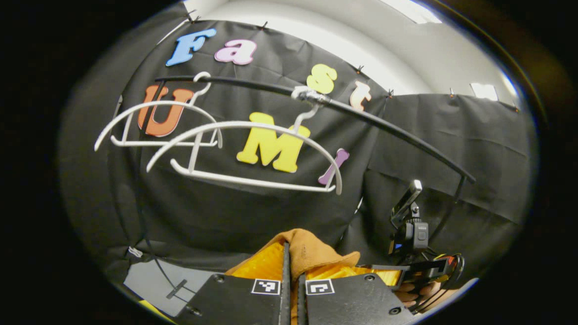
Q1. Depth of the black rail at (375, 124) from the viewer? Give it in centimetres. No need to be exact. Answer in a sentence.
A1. The black rail at (375, 124) appears at a camera distance of 21 cm.

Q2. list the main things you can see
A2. white hangers, black rail, colorful letters, black cloth, orange-brown garment, grippers

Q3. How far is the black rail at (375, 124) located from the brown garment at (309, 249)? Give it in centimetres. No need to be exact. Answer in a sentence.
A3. The direct distance between the black rail at (375, 124) and the brown garment at (309, 249) works out to 22 cm.

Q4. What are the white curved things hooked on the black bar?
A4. They're clothes hangers.

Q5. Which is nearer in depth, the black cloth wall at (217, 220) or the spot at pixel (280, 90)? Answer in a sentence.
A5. Of the black cloth wall at (217, 220) and the spot at pixel (280, 90), nearest the camera position is the spot at pixel (280, 90).

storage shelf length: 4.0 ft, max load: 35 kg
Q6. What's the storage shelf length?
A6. 4.0 ft

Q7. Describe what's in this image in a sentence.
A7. A fisheye view shows a gripper holding an orange-brown garment below a black rail with two white hangers, in front of a black cloth backdrop with colorful letters.

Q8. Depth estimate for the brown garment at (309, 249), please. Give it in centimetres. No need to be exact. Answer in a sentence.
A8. The camera depth at the brown garment at (309, 249) is 10 cm.

